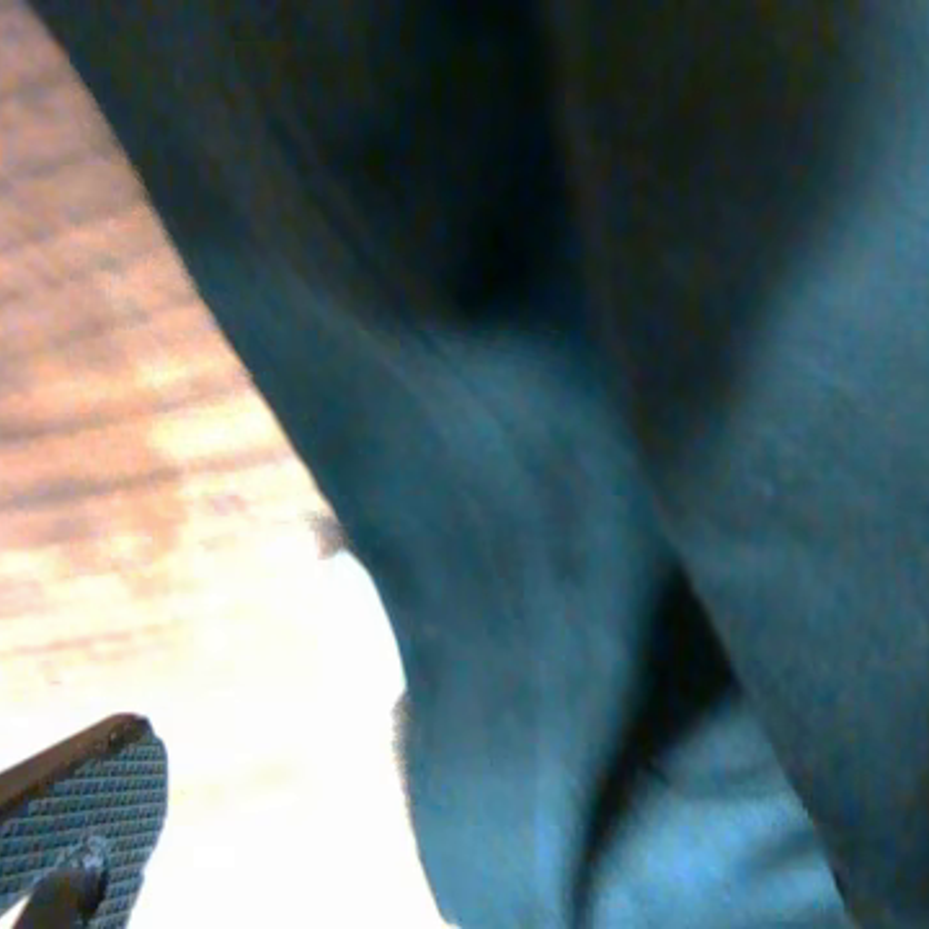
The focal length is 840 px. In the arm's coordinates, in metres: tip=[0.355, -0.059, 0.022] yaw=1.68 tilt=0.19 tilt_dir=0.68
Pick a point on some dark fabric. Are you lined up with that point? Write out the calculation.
Dark fabric: pixel (809, 331)
Spot straight below the gripper: (542, 600)
Error right in the image ≈ 0.031 m
Error up in the image ≈ 0.041 m
Image right, in the arm's axes = (cos(yaw), sin(yaw)) = (cos(1.68), sin(1.68)) = (-0.109, 0.994)
Image up, in the arm's axes = (-sin(yaw), cos(yaw)) = (-0.994, -0.109)
Move = error right × image right + error up × image up = 0.031 × (-0.109, 0.994) + 0.041 × (-0.994, -0.109) = (-0.044, 0.026) m
Goal = tip + move = (0.355, -0.059) + (-0.044, 0.026) = (0.311, -0.033) m
Distance to move = √((-0.044)² + 0.026²) = 0.051 m
Lined up (within 0.02 m)? 0.051 ≥ 0.02, so no
